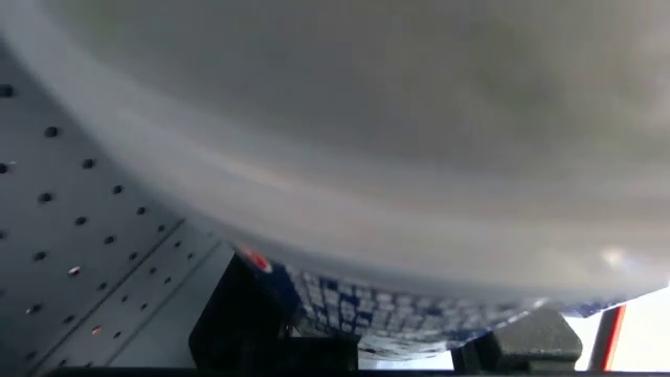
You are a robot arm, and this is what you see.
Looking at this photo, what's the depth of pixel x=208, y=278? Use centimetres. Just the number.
28.8
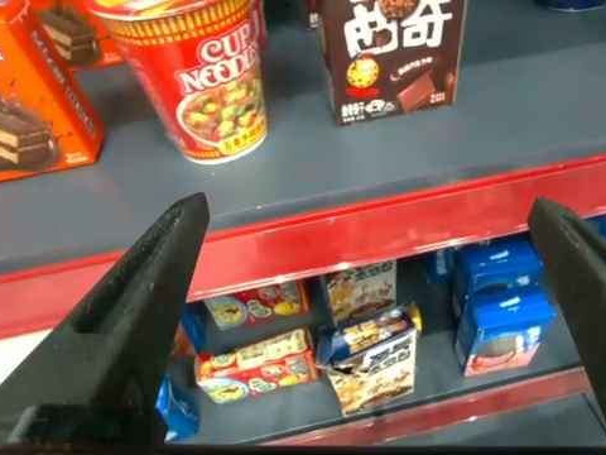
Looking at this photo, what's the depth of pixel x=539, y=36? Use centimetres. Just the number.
36.0
